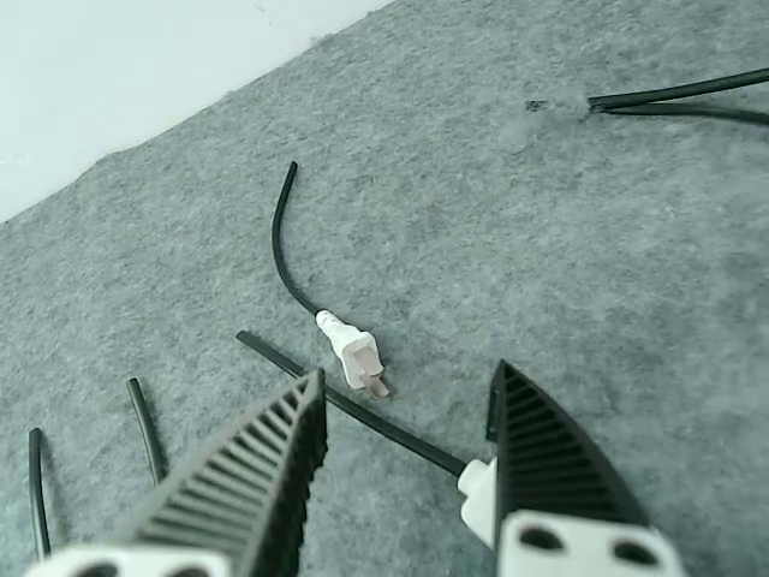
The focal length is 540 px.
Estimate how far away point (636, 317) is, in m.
0.194
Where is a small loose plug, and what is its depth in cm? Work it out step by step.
Pixel: (358, 362)
Endpoints: (340, 320), (379, 396)
Apparent size = √((379 − 340)² + (396 − 320)²) = 85 px
True size ≈ 3.4 cm
Distance = focal length × true size / apparent size = 540 × 3.4 / 85 = 21.6 cm
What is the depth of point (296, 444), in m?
0.100
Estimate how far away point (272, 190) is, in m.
0.316
